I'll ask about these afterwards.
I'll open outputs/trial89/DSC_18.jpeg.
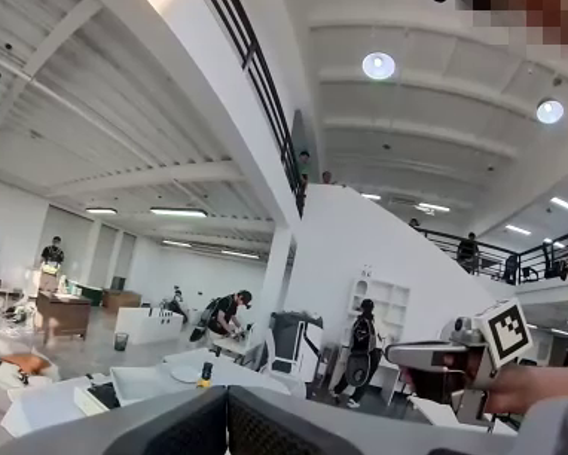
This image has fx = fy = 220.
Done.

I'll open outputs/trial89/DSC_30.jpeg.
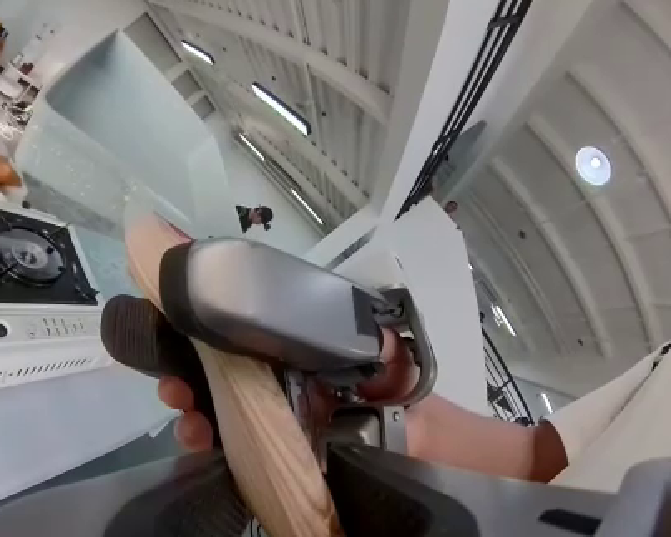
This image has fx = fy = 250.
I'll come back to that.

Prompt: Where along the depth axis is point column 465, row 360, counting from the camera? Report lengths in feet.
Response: 12.5 feet

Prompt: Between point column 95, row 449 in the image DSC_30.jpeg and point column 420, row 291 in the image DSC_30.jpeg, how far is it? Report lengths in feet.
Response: 13.7 feet

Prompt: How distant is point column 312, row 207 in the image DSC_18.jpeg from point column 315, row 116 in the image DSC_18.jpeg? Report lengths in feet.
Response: 7.5 feet

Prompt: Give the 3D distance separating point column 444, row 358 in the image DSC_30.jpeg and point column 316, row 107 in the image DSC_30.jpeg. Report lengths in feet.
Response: 13.2 feet

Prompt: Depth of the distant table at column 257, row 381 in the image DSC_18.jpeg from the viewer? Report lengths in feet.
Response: 3.5 feet

